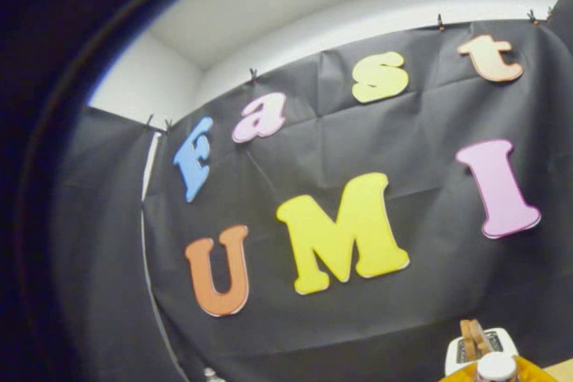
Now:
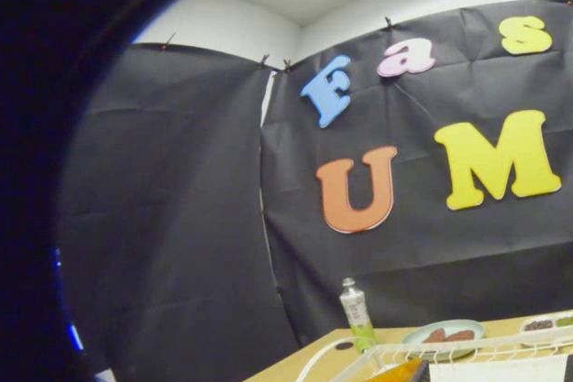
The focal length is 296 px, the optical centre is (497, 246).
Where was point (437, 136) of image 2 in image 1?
[279, 213]
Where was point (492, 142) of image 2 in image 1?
[332, 216]
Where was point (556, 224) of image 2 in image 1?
[408, 306]
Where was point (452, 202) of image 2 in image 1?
[300, 287]
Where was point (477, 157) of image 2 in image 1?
[317, 235]
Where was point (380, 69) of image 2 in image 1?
[235, 133]
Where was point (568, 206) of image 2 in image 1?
[420, 284]
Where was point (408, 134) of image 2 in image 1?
[258, 208]
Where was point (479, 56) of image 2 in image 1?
[328, 109]
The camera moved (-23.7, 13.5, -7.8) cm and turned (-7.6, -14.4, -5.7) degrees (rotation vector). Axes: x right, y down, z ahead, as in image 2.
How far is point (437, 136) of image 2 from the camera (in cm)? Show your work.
Same point in image 1: (279, 213)
Lens distortion: too large to triangulate
Depth ~ 87.9 cm
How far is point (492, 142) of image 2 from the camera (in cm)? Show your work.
Same point in image 1: (332, 216)
Lens distortion: too large to triangulate
Depth ~ 87.2 cm
